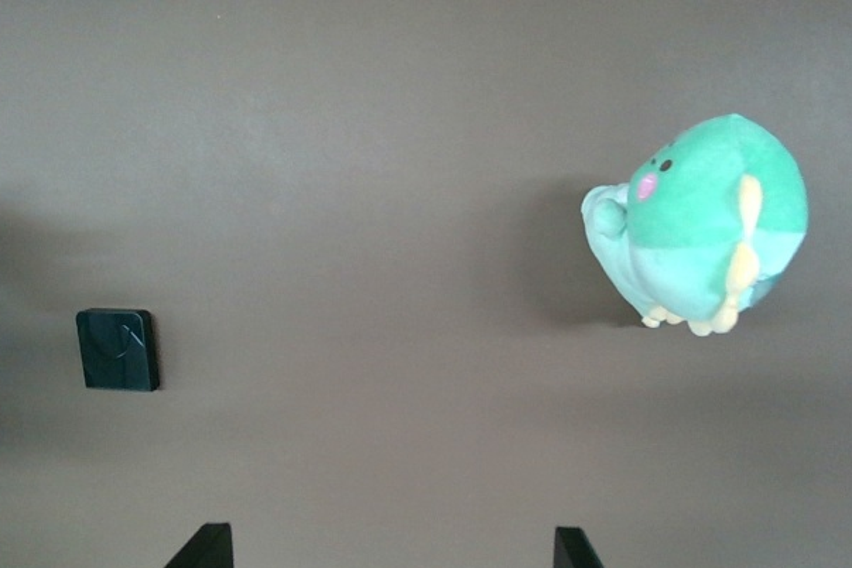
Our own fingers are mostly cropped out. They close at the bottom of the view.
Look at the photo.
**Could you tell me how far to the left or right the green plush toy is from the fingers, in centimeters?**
Right 16.7 centimeters.

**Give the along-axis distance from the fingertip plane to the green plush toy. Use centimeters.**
17.3 centimeters.

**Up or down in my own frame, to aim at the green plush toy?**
Up.

